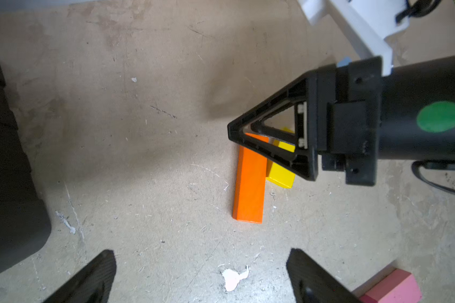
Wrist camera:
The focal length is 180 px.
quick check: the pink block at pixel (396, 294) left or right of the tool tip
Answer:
In this image, the pink block at pixel (396, 294) sits on the gripper's right.
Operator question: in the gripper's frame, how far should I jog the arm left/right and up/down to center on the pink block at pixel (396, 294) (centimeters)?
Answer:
The alignment correction needed for the pink block at pixel (396, 294) in the end effector's frame is 22.2cm to the right and 13.7cm down.
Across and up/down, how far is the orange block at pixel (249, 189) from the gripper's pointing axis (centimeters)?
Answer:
The sideways and vertical offset from the gripper's axis to the orange block at pixel (249, 189) is 4.9cm to the right and 2.7cm down.
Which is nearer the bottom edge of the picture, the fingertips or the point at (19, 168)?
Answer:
The fingertips are closer to the bottom edge than the point at (19, 168).
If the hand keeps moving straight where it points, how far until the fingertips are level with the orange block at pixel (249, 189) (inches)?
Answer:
For the fingertips to be even with the orange block at pixel (249, 189), the arm must advance 3.8in.
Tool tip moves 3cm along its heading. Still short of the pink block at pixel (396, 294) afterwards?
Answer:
Yes.
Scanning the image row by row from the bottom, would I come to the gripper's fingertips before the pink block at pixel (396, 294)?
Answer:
No.
